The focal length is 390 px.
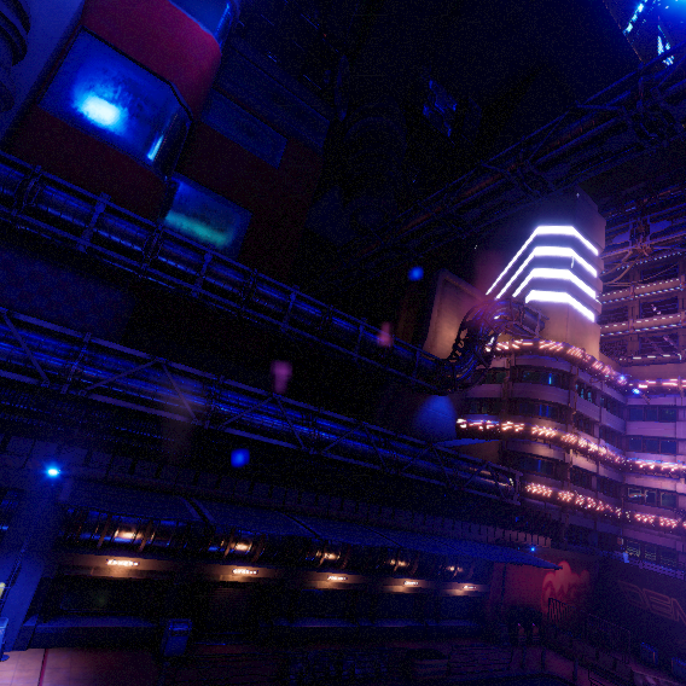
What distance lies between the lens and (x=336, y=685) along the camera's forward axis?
15048mm

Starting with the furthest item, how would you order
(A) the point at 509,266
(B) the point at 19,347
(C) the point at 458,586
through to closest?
1. (A) the point at 509,266
2. (C) the point at 458,586
3. (B) the point at 19,347

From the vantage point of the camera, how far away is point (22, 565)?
42.6 ft

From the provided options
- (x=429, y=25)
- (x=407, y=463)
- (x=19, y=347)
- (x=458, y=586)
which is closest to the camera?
(x=19, y=347)

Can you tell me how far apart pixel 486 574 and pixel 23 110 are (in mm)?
36318

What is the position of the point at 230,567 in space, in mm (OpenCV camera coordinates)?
(-4918, 9805, 16572)

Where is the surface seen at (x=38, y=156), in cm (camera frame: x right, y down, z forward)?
(-1437, -876, 1838)

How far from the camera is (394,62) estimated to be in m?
53.0

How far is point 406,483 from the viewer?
2265 centimetres

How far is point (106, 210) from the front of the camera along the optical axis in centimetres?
1825

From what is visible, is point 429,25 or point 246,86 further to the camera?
point 429,25

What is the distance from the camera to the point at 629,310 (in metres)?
49.2

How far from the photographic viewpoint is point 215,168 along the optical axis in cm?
3128

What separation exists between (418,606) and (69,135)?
31646 mm

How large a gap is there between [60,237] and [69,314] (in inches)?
137

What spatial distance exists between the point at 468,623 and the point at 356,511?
38.6 feet

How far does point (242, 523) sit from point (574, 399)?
1223 inches

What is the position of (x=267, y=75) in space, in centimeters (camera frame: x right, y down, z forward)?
(-682, -2412, 3560)

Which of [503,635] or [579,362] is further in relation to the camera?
[579,362]

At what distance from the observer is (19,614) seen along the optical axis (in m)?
12.8

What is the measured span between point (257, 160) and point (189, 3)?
11.0 m

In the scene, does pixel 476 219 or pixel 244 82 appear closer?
pixel 476 219

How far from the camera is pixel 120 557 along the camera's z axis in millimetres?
14499
